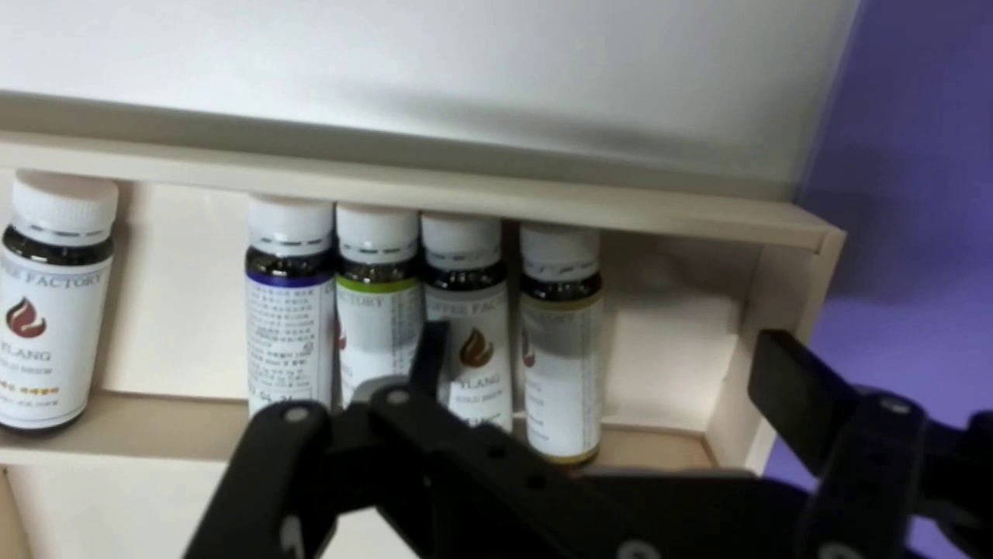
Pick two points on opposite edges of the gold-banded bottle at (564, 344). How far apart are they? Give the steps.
Physical span: about 2.4 cm
Edge pixels: (519, 344), (601, 344)
Apparent span = 601 - 519 = 82 px
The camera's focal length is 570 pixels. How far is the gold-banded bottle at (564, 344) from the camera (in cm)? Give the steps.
Distance = focal length * physical span / apparent span = 570 * 2.4 / 82 = 16.7 cm
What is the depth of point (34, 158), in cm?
13.5
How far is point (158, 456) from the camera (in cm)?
17.3
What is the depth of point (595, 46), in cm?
15.5
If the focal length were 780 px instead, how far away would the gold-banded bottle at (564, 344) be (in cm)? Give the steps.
Distance = focal length * physical span / apparent span = 780 * 2.4 / 82 = 22.8 cm
